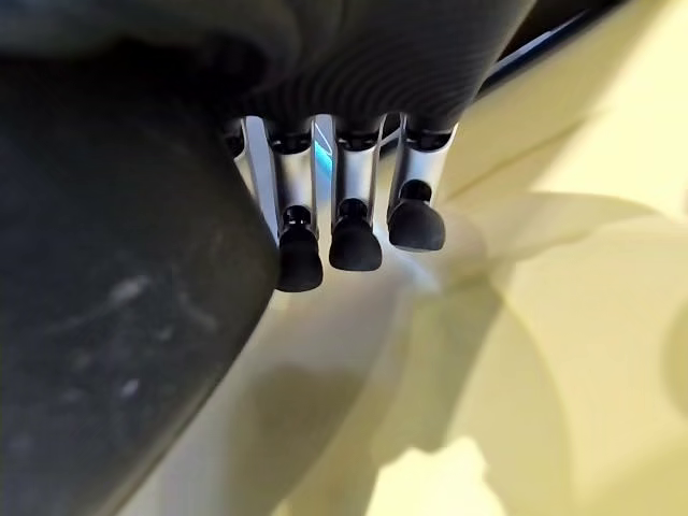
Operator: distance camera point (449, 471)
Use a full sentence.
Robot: The distance from the camera to point (449, 471) is 13.7 centimeters.
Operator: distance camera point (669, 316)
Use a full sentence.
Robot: The distance from the camera to point (669, 316) is 12.5 centimeters.
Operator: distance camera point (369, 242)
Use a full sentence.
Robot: The distance from the camera to point (369, 242) is 12.5 centimeters.
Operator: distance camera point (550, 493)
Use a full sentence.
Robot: The distance from the camera to point (550, 493) is 11.9 centimeters.
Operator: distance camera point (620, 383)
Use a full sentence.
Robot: The distance from the camera to point (620, 383) is 12.4 centimeters.
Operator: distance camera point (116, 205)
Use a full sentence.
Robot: The distance from the camera to point (116, 205) is 4.8 centimeters.
